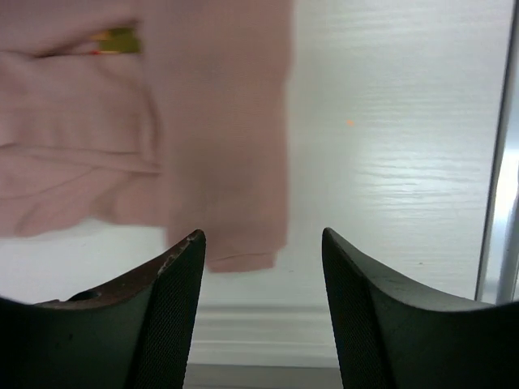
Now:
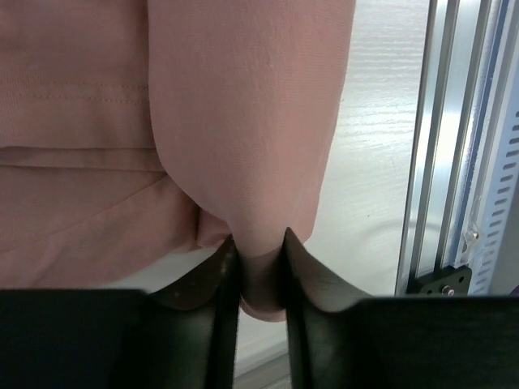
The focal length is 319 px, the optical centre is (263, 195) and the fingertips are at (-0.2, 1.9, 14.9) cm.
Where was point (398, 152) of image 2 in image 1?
[463, 202]
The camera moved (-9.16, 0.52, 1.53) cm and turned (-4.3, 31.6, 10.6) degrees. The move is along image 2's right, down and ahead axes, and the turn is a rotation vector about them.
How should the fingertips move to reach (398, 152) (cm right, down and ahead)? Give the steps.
Same point in image 1: (463, 202)
Lens distortion: small
Without the rotation = (463, 202) rotated by (4.3, -31.6, -10.6) degrees = (263, 162)
Shift in x = 263 - 398 = -135 px
Pixels from centre = 263 - 263 = 0 px
Depth = (focal length * move right - pixels from centre * move ahead) / shift = (319 * (-9.16) - 0 * 1.53) / (-135) = (-2922.04 - 0) / (-135) = -2922.04 / (-135) = 21.6 cm
Right of the camera = (x - centre x) * depth / focal length = (398 - 263) * 21.6 / 319 = 9.1 cm
Down from the camera = (y - centre y) * depth / focal length = (152 - 195) * 21.6 / 319 = -2.9 cm
Offset = (right, down, depth) - fingertips = (9.1, -2.9, 21.6) - (-0.2, 1.9, 14.9) = (9.3, -4.8, 6.7) cm
Between the fingers? no
